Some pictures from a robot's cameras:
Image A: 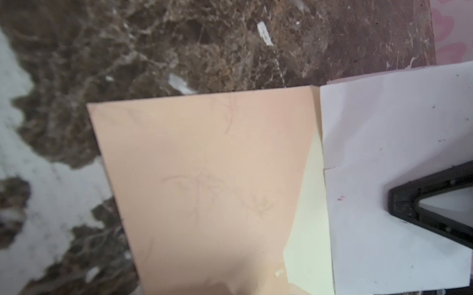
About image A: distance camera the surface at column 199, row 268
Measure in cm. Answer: 8.7
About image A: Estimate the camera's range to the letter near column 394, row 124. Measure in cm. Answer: 13.1
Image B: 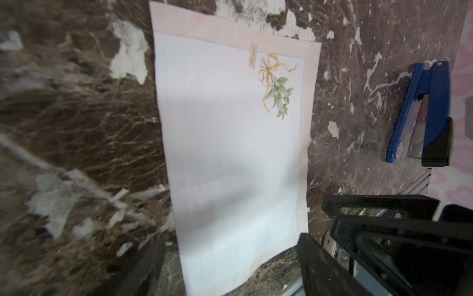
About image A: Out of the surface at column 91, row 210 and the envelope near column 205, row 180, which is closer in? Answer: surface at column 91, row 210
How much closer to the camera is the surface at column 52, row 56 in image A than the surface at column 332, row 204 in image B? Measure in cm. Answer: 8.2
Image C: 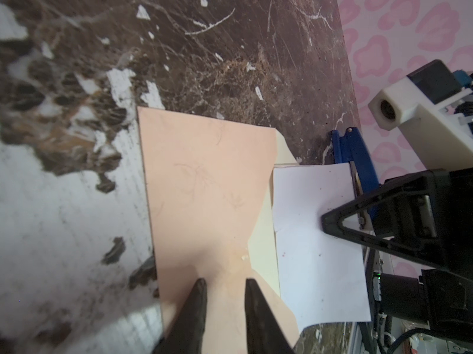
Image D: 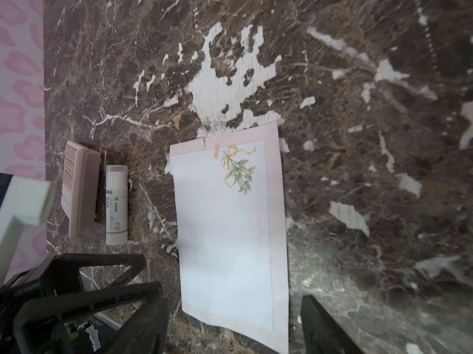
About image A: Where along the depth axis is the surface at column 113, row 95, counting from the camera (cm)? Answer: 7.7
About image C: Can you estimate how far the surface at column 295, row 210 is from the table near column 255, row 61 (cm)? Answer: 12.0
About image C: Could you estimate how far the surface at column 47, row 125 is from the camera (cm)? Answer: 6.0
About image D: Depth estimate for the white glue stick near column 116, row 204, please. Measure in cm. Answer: 25.4
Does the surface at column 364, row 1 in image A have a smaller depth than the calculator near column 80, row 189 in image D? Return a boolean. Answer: true
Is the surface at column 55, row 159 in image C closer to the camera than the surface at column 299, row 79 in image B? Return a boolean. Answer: true
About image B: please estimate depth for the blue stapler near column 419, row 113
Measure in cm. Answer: 25.3
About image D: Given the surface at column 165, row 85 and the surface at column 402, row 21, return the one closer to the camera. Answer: surface at column 402, row 21
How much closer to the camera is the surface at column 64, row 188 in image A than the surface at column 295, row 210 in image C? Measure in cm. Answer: 10.4
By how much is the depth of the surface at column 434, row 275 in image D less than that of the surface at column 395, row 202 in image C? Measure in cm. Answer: 6.5
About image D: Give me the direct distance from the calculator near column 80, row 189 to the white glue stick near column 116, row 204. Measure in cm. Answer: 6.2
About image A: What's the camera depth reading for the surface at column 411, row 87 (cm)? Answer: 12.7
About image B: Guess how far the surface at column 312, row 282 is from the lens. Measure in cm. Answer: 8.0
